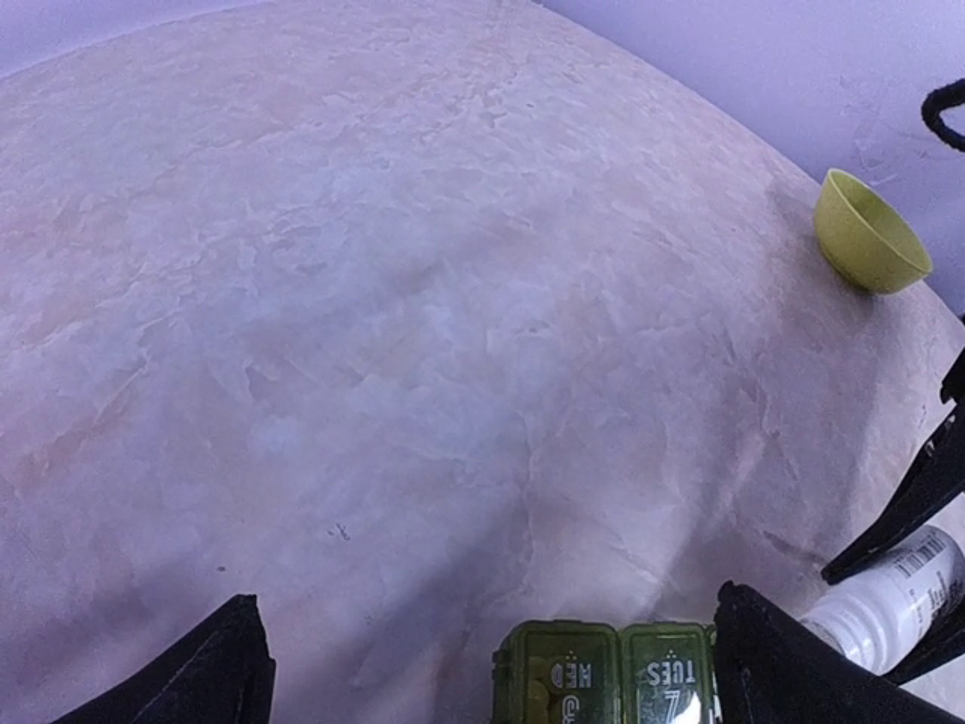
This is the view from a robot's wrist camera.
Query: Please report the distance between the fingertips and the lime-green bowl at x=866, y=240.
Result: About 14.0 inches.
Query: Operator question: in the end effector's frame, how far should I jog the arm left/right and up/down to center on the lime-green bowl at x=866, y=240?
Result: Right: 10.3 inches, up: 1.3 inches.
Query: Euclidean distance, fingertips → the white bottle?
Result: About 4.0 inches.
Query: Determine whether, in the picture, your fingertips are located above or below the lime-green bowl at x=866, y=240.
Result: Below.
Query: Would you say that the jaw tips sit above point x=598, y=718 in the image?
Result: Yes.
